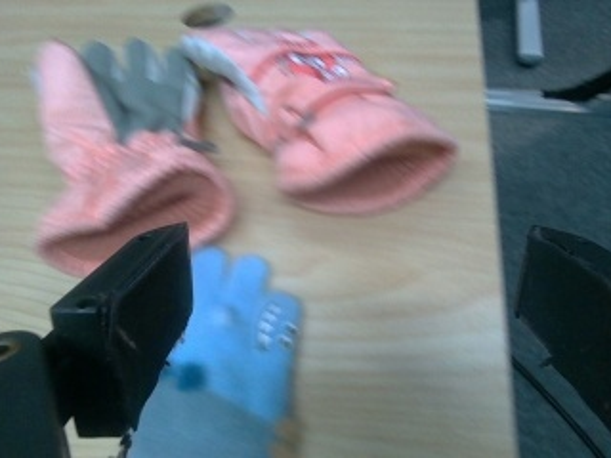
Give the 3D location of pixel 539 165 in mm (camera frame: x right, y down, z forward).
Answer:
(597, -163, 1043)

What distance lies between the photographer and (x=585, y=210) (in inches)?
37.48

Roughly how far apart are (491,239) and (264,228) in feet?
0.411

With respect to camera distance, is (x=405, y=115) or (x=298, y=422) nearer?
(x=298, y=422)

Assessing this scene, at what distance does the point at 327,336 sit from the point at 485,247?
0.097 meters

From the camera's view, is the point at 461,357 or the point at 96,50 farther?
the point at 96,50

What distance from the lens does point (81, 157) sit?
23.6 cm

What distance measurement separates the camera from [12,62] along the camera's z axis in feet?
1.268

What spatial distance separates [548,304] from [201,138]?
0.844ft

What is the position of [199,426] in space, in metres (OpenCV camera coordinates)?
(-0.042, 0.079, 0.165)

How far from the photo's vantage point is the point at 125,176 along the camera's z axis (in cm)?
20.6

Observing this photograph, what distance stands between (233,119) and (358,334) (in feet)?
0.530

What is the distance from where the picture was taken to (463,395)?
17.7 cm

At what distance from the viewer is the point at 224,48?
264mm

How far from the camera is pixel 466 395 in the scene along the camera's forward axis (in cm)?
17.6

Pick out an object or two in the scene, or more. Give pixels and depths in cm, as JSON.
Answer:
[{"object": "pink gloves", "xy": [338, 124], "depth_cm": 21.3}]

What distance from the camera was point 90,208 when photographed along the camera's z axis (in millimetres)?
200

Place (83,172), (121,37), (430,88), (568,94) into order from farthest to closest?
(568,94)
(121,37)
(430,88)
(83,172)
